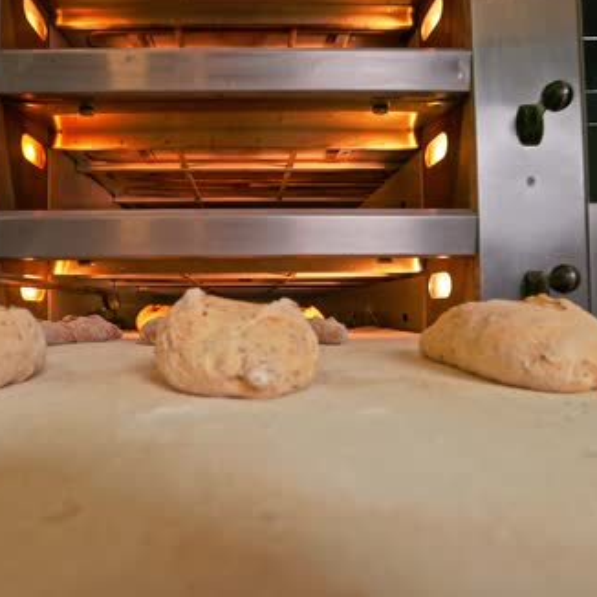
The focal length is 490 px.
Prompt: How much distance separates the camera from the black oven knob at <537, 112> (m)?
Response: Somewhere near 0.654 metres.

